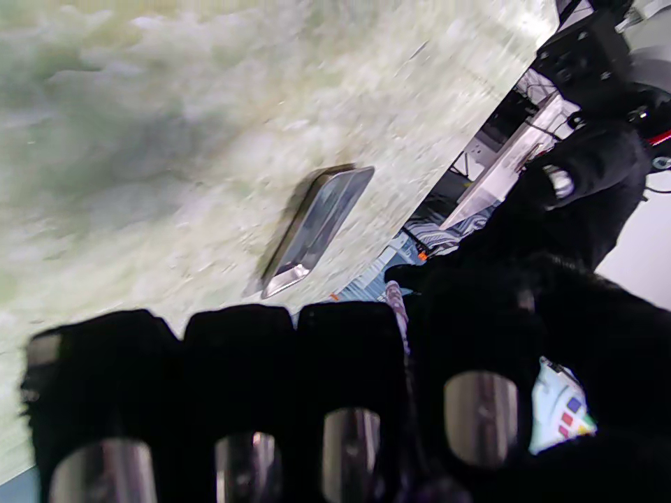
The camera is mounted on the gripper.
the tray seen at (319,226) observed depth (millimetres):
497
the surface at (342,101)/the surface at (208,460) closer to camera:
surface at (208,460)
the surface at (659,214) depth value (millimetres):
2807
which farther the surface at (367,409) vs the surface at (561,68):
surface at (561,68)
